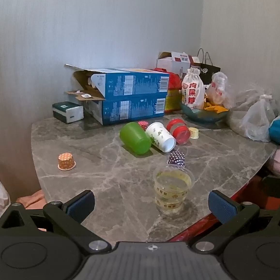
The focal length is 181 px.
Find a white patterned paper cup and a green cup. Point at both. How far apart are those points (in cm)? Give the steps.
White patterned paper cup: pixel (159, 137), depth: about 51.7 cm
Green cup: pixel (135, 137), depth: about 49.3 cm
Gap in the image plane: about 6.9 cm
Depth gap = 51.7 - 49.3 = 2.4 cm
Straight-line distance = sqrt(gap in the image plane^2 + depth gap^2) = sqrt(6.9^2 + 2.4^2) = 7.3 cm
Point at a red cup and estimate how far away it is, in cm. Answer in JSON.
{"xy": [179, 131], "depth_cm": 57.0}
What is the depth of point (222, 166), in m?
0.491
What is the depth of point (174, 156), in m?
0.465
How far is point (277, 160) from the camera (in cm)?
63.2
